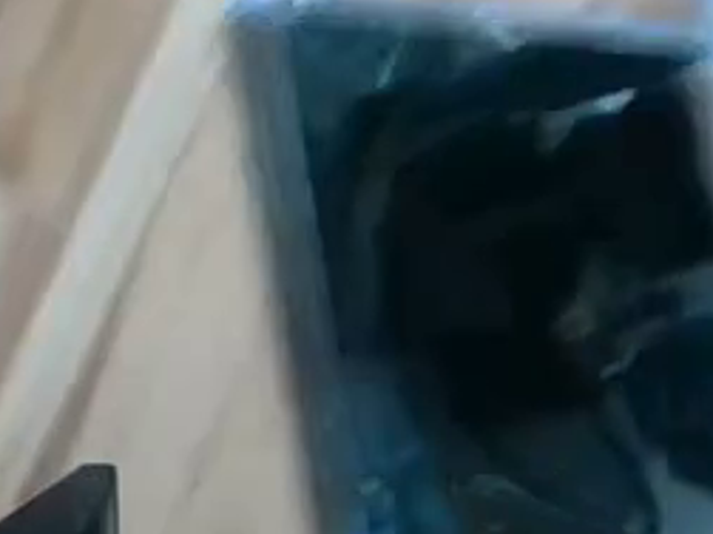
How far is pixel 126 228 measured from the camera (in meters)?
0.144

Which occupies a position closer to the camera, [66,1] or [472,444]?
[66,1]

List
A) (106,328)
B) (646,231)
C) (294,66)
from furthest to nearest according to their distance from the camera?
(646,231), (294,66), (106,328)

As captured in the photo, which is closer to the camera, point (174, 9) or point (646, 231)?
point (174, 9)

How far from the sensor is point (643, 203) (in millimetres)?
237

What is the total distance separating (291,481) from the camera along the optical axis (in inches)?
6.12

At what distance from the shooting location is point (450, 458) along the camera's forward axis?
0.581 feet

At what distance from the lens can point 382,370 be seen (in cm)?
17.1

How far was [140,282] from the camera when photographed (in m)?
0.144

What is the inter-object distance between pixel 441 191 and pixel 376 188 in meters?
0.017

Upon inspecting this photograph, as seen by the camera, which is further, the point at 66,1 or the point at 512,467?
the point at 512,467

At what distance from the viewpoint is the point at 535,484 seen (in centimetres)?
19.1

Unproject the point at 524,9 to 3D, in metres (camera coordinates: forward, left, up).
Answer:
(0.224, -0.037, 0.058)

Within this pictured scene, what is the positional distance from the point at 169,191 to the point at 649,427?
13.0 centimetres

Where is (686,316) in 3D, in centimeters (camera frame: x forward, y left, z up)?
(23.9, -8.0, -1.3)

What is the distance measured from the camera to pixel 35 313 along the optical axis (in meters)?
0.131

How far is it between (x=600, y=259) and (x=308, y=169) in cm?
8.3

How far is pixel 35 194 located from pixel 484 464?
10.0 centimetres

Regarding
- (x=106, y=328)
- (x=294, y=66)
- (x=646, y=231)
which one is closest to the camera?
(x=106, y=328)

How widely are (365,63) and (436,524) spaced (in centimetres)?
8.9

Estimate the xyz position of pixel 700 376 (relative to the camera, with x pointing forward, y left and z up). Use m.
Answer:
(0.240, -0.084, -0.028)

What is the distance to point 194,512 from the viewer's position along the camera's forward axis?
14.2cm

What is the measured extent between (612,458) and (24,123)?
0.144m
